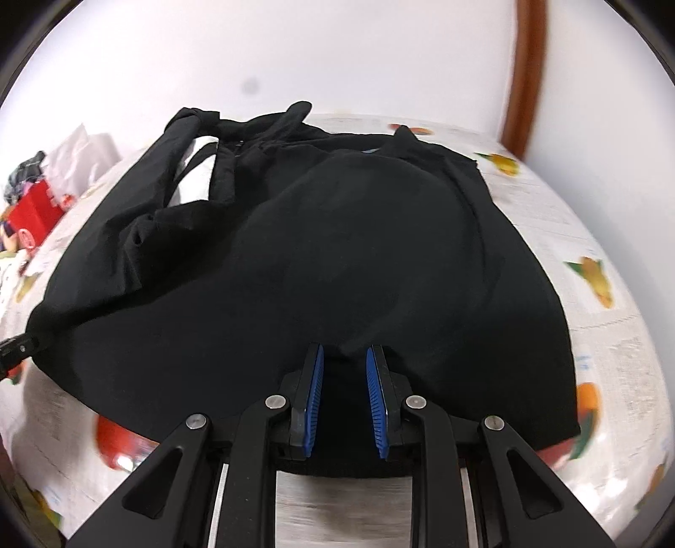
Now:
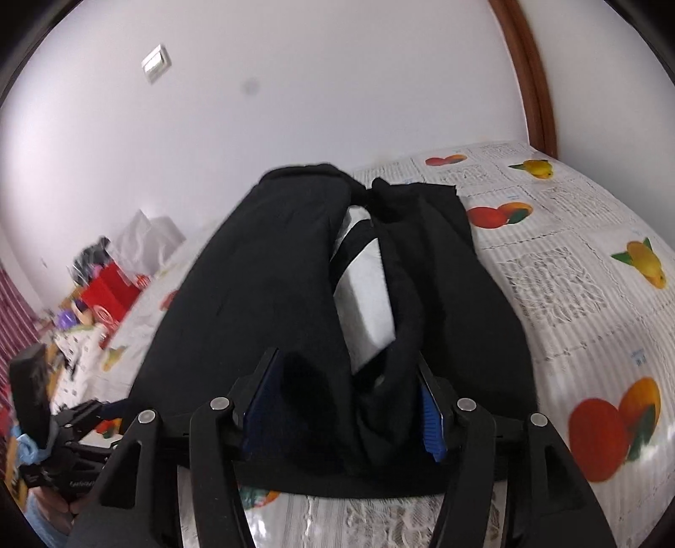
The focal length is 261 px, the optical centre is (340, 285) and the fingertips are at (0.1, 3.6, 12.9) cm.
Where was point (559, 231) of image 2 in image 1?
[516, 225]
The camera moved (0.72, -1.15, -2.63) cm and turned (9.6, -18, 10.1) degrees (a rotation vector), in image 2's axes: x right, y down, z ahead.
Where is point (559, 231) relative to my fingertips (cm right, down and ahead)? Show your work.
Match in image 1: (516, 225)
Lens distortion: too large to triangulate
Estimated depth: about 19.0 cm
Right of the camera: about 22.2 cm
Down from the camera: about -5.5 cm
From the fingertips = (right, down, depth) - fingertips = (22.2, -5.5, 19.0) - (0.1, 3.6, 12.9) = (22.1, -9.1, 6.1) cm
Is that point where the fingertips would close? no
